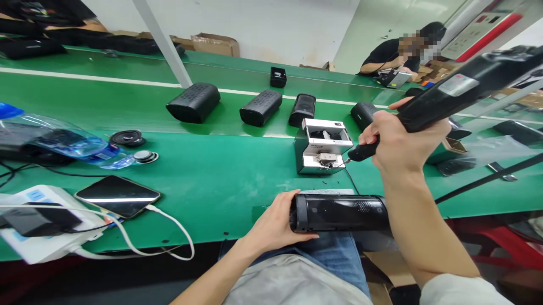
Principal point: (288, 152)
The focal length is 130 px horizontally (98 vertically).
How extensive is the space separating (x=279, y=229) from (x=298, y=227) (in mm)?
39

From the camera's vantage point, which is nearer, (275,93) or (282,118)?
(275,93)

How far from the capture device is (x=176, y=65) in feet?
1.880

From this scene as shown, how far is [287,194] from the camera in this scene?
0.308 meters

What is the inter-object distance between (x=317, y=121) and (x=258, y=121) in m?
0.241

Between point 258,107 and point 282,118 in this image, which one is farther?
point 282,118

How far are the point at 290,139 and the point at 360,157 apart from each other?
32.3cm

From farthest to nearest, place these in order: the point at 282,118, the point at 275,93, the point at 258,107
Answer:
the point at 282,118 → the point at 275,93 → the point at 258,107

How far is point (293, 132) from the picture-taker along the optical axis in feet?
1.933

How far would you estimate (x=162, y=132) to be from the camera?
461 mm

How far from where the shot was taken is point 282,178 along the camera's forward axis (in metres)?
0.409

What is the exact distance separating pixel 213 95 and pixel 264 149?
15.07 inches

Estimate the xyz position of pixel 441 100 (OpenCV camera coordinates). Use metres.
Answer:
(0.148, -0.067, 0.129)

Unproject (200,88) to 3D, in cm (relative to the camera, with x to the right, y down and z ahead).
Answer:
(-34.4, -32.6, 51.3)

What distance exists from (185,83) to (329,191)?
2.927 ft

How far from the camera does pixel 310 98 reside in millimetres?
618

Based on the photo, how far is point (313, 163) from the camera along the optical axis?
0.377 m

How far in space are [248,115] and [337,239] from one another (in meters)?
0.624

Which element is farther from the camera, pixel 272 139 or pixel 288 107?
pixel 288 107

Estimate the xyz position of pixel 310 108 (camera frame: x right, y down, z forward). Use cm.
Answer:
(9.1, -24.9, 56.7)

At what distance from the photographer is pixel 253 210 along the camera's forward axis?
336 millimetres

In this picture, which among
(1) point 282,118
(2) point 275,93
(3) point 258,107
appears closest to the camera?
(3) point 258,107

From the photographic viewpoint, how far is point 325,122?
15.84 inches
